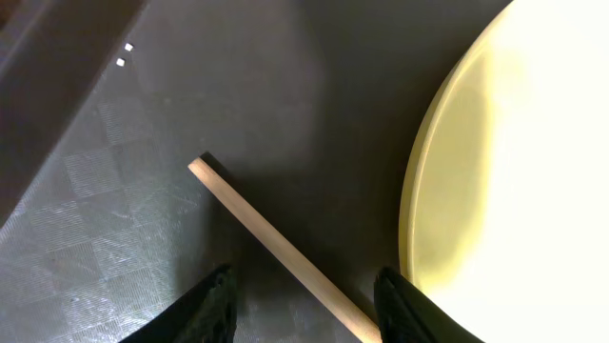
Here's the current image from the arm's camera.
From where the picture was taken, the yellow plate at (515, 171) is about 11.9 centimetres away.
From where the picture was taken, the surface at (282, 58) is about 9.9 centimetres away.
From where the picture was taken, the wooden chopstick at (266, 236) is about 10.0 centimetres away.
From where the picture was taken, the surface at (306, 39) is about 10.1 centimetres away.
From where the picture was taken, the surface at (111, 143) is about 8.9 centimetres away.
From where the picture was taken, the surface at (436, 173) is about 11.0 centimetres away.
